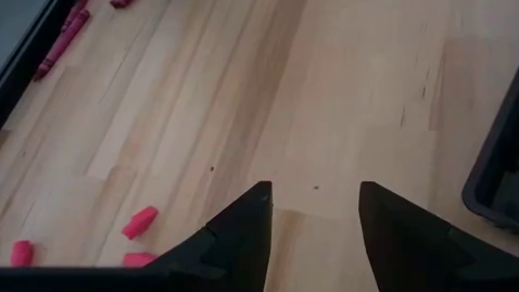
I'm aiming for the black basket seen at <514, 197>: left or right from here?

Right.

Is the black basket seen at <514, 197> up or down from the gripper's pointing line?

Down.

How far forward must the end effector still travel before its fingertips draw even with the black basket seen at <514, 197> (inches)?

2.6 inches.

